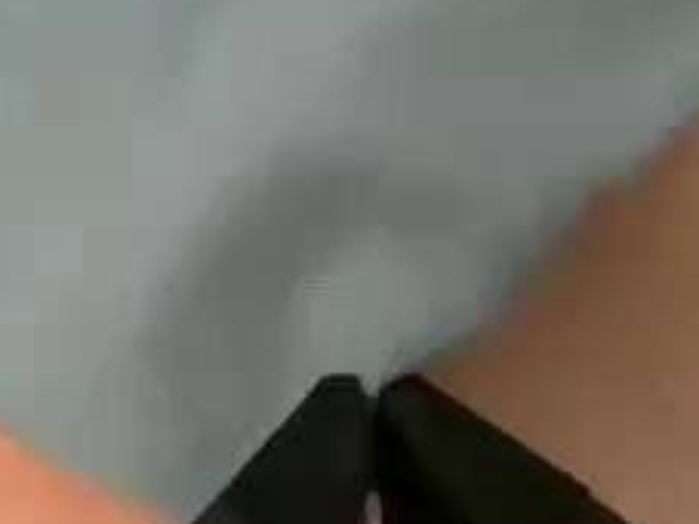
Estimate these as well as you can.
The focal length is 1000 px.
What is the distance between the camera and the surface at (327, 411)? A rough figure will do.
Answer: 9 cm
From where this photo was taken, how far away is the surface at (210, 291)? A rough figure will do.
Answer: 14 cm
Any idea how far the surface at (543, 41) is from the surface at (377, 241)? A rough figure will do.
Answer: 3 cm
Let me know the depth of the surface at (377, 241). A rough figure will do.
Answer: 13 cm
